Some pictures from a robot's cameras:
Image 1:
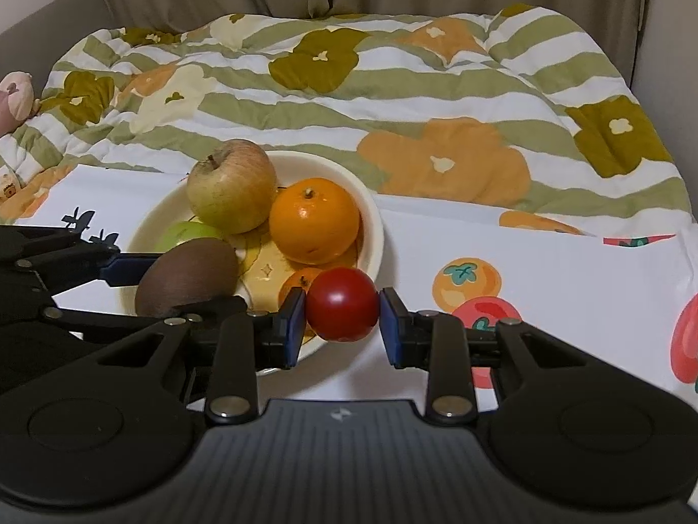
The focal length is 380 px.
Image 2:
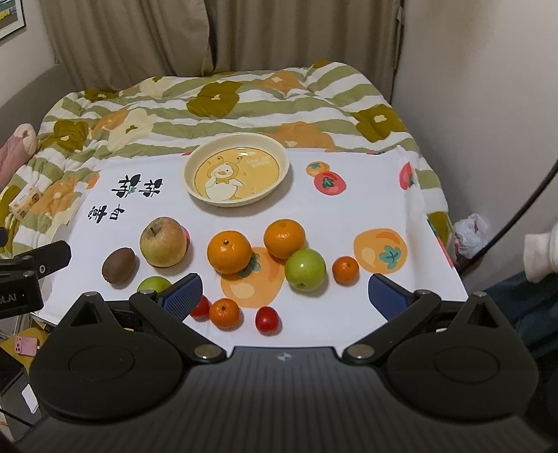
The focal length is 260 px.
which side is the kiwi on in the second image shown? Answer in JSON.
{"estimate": "left"}

